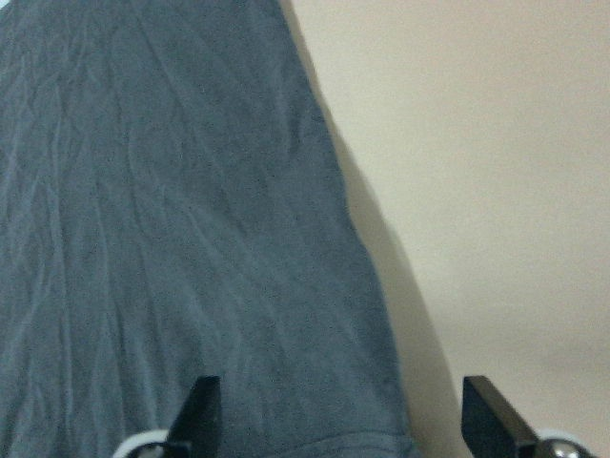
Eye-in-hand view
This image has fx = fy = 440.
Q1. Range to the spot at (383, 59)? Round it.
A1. about 23 cm

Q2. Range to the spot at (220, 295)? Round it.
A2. about 23 cm

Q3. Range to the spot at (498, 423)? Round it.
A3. about 11 cm

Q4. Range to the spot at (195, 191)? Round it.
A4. about 25 cm

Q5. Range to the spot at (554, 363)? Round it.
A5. about 17 cm

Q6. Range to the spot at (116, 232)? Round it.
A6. about 27 cm

